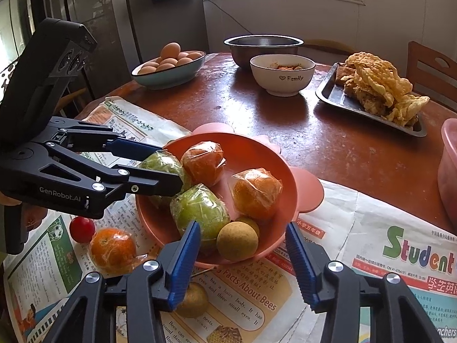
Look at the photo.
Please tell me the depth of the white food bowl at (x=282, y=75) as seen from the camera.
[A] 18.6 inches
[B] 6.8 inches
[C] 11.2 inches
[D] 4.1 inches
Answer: [C] 11.2 inches
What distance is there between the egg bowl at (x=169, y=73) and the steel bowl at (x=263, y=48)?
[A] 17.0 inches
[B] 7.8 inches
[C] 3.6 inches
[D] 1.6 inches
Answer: [B] 7.8 inches
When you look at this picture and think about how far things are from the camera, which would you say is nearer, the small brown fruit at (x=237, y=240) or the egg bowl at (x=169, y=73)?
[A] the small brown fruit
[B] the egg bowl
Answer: [A] the small brown fruit
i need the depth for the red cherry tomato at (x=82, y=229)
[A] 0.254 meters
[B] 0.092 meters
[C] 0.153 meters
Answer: [C] 0.153 meters
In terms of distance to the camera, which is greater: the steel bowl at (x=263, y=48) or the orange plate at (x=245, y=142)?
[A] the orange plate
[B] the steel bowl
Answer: [B] the steel bowl
